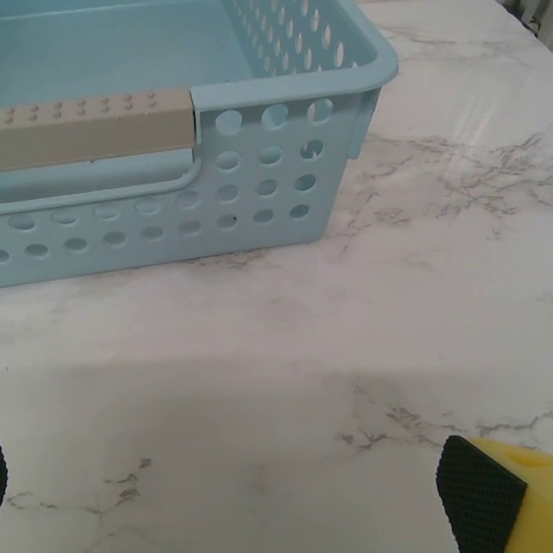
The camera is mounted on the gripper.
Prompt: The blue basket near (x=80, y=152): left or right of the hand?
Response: left

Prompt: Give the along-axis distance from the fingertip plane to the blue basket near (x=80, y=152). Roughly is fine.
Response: approx. 0.06 metres

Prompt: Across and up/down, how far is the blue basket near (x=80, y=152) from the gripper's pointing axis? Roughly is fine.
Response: left 0.04 metres, up 0.05 metres

